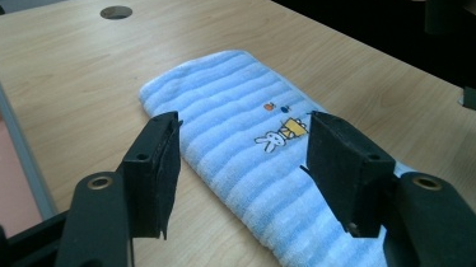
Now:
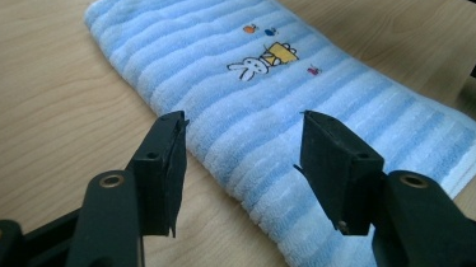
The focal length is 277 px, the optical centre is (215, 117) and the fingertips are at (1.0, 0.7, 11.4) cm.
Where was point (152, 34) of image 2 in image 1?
[194, 112]
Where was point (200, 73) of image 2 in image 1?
[235, 146]
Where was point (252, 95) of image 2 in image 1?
[276, 165]
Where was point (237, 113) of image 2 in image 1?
[266, 181]
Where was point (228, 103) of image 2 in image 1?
[259, 172]
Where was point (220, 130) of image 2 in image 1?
[255, 194]
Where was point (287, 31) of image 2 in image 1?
[297, 108]
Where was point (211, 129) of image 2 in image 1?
[248, 193]
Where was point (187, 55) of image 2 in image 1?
[224, 130]
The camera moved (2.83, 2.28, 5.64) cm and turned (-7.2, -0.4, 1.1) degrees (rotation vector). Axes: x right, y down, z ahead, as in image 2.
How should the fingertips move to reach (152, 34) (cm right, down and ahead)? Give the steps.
Match in image 1: (194, 112)
Lens distortion: small
Without the rotation = (194, 112) rotated by (7.2, 0.4, -1.1) degrees = (195, 77)
Shift in x = 195 - 152 = 43 px
Pixels from centre = 195 - 215 = -20 px
Depth = (focal length * move right - pixels from centre * move ahead) / shift = (277 * 2.83 - (-20) * 5.64) / 43 = (783.91 - (-112.8)) / 43 = 896.71 / 43 = 20.9 cm
Right of the camera = (x - centre x) * depth / focal length = (152 - 215) * 20.9 / 277 = -4.8 cm
Down from the camera = (y - centre y) * depth / focal length = (34 - 117) * 20.9 / 277 = -6.3 cm
Offset = (right, down, depth) - fingertips = (-4.8, -6.3, 20.9) - (1.0, 0.7, 11.4) = (-5.8, -7.0, 9.5) cm
Between the fingers? no
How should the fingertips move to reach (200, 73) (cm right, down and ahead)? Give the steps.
Match in image 1: (235, 146)
Lens distortion: small
Without the rotation = (235, 146) rotated by (7.2, 0.4, -1.1) degrees = (237, 111)
Shift in y = 111 - 73 = 38 px
Pixels from centre = 111 - 117 = -6 px
Depth = (focal length * move down - pixels from centre * move ahead) / shift = (277 * 2.28 - (-6) * 5.64) / 38 = (631.56 - (-33.84)) / 38 = 665.4 / 38 = 17.5 cm
Right of the camera = (x - centre x) * depth / focal length = (200 - 215) * 17.5 / 277 = -0.9 cm
Down from the camera = (y - centre y) * depth / focal length = (73 - 117) * 17.5 / 277 = -2.8 cm
Offset = (right, down, depth) - fingertips = (-0.9, -2.8, 17.5) - (1.0, 0.7, 11.4) = (-1.9, -3.5, 6.1) cm
Between the fingers? no
